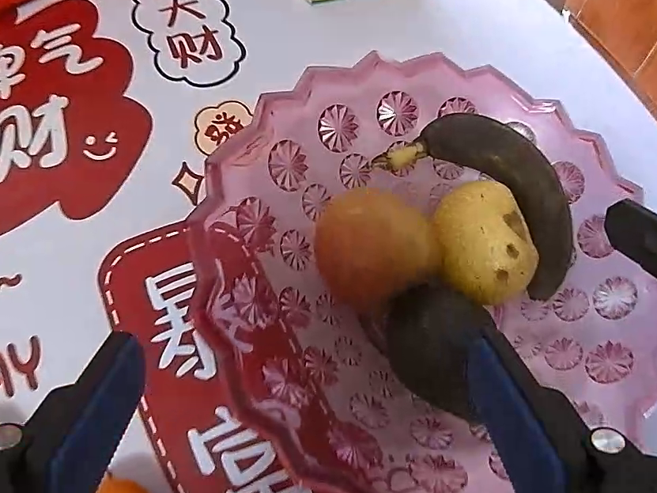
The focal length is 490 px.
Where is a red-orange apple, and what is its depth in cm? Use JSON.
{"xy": [371, 249], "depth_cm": 23.0}
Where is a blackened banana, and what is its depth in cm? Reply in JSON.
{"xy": [518, 186], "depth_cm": 27.7}
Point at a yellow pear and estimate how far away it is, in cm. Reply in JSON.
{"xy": [486, 253], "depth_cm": 24.0}
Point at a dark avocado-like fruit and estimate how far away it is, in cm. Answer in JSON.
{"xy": [435, 356], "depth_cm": 21.9}
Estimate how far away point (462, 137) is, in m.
0.288
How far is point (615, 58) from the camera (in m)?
1.534
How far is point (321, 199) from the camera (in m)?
0.290
